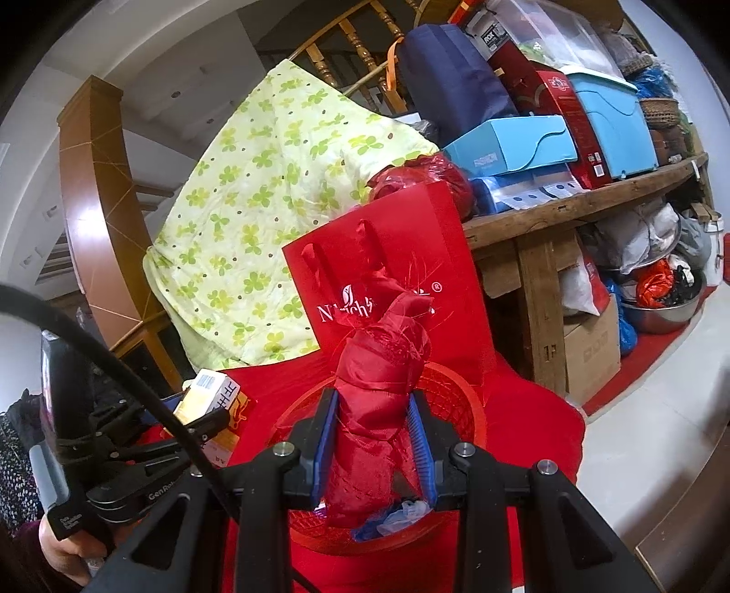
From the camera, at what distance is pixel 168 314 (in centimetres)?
121.1

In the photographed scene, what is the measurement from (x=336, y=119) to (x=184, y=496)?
1.07 m

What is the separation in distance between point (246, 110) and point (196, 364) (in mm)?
1340

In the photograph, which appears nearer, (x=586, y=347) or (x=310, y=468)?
(x=310, y=468)

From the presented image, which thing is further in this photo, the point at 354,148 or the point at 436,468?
the point at 354,148

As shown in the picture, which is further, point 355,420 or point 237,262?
point 237,262

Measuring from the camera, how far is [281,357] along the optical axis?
3.528ft

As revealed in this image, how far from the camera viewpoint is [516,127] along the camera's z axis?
0.38 metres

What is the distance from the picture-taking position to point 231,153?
1058mm

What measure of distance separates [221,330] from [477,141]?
3.820 ft

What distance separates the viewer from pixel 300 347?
42.39 inches

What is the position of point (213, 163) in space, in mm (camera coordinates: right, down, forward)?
(-773, -782, 1066)

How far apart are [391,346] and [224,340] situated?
116.1 cm

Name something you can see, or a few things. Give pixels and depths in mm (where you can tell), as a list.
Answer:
- carton (205, 392): 206 mm
- steel bowl (657, 314)
- basket (456, 388): 274 mm
- wooden shelf (593, 195): 418 mm

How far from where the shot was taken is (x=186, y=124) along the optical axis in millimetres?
2187

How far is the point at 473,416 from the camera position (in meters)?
0.23

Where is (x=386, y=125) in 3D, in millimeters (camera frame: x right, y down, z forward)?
(46, -556, 652)

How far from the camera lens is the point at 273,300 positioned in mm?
1181
